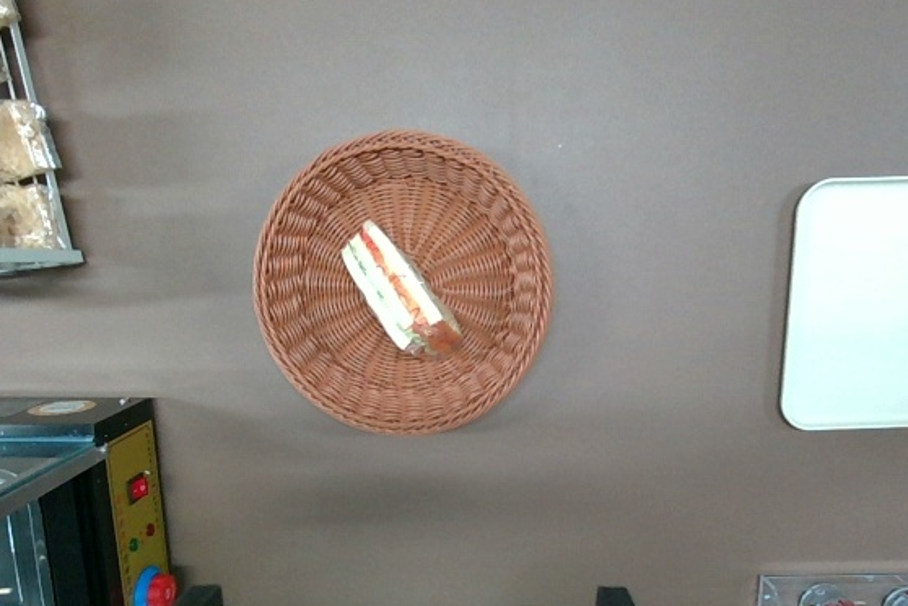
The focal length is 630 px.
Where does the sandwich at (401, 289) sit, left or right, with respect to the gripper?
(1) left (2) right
1
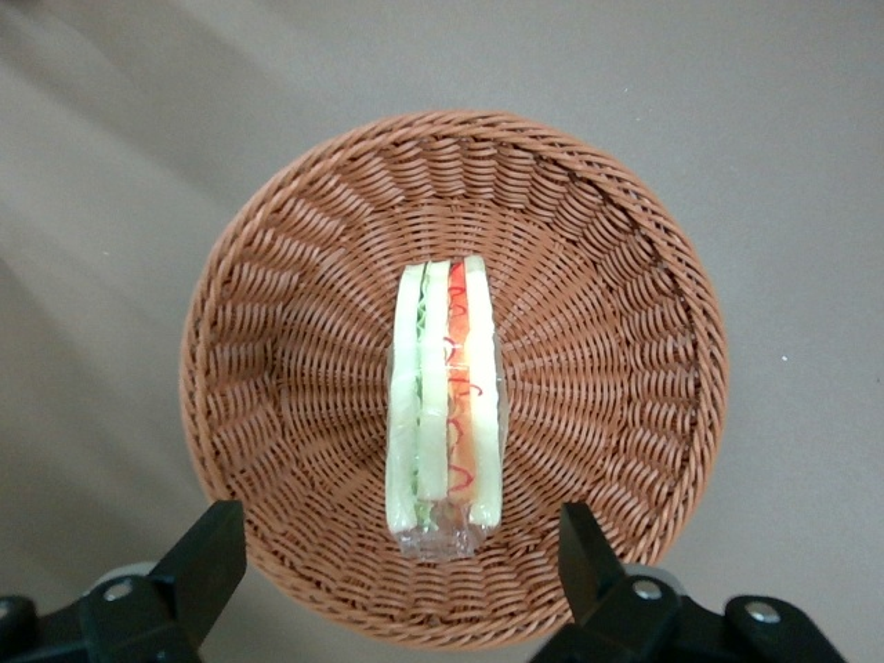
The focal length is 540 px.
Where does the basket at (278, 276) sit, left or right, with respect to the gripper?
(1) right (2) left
2
